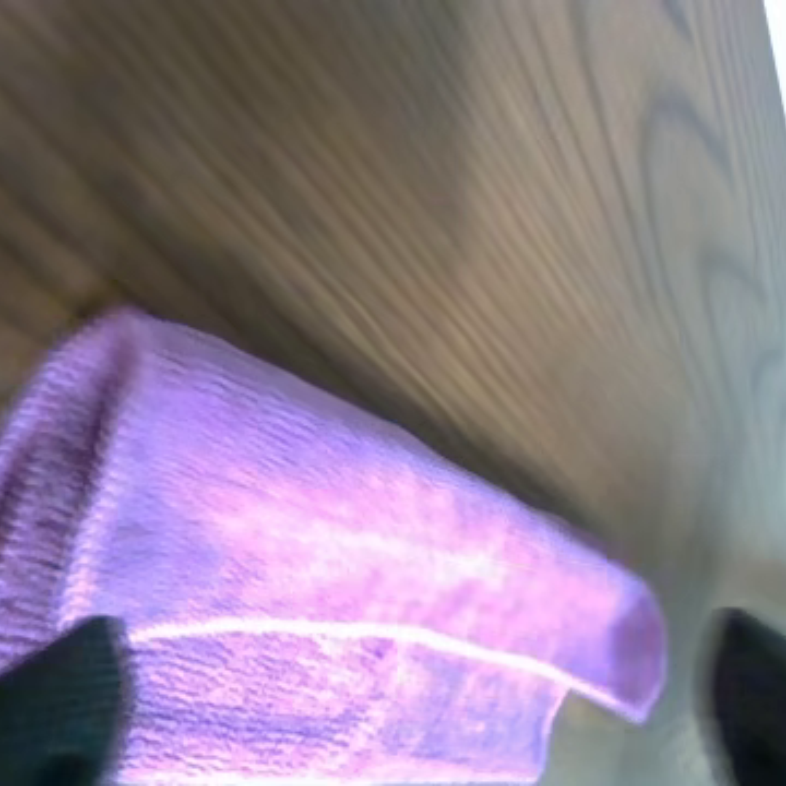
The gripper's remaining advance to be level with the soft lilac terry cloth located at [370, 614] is 0.107 m.
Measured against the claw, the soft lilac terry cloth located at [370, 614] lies left.
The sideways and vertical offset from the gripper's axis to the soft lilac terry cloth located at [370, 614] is 0.011 m left and 0.095 m down.
